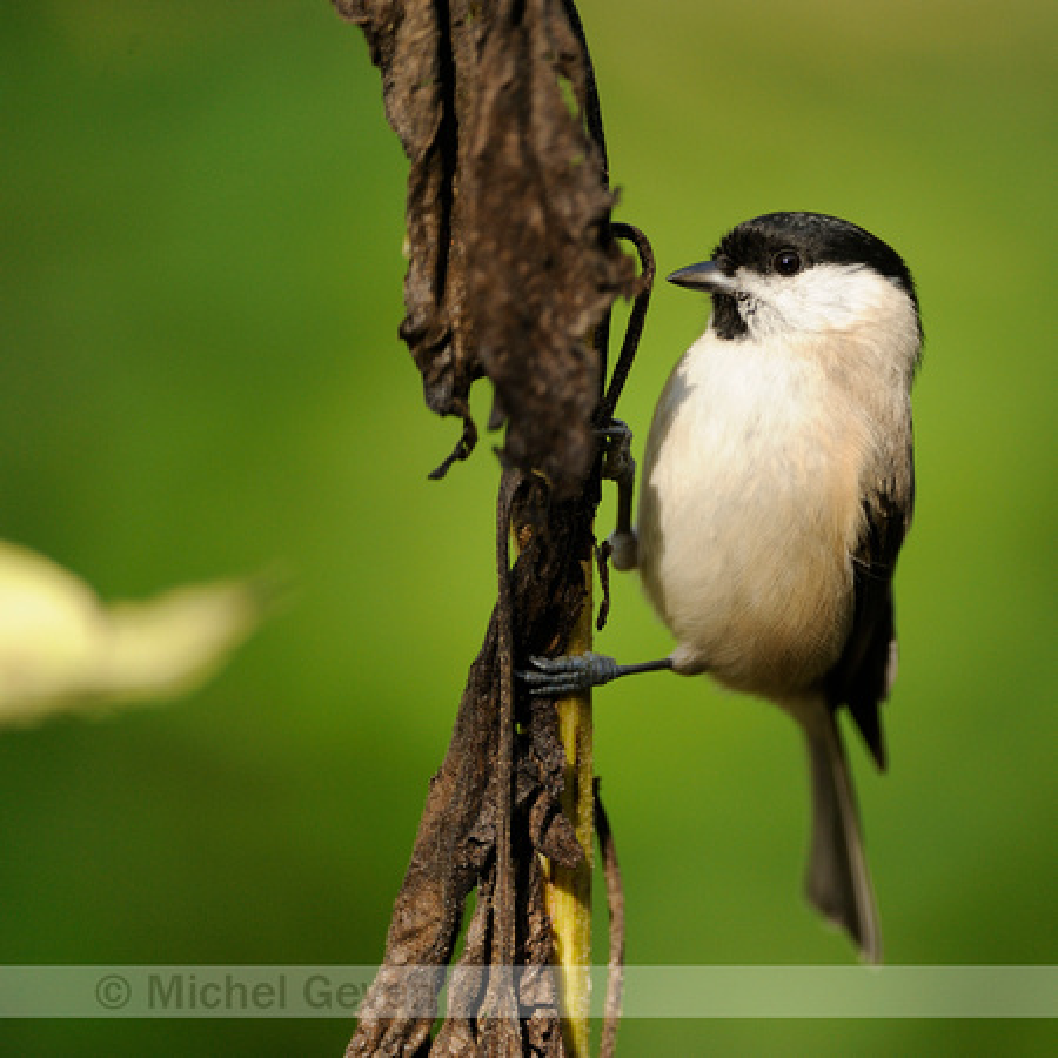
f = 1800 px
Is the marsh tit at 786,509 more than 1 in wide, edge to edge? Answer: Yep
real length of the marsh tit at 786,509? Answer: 4.1 in
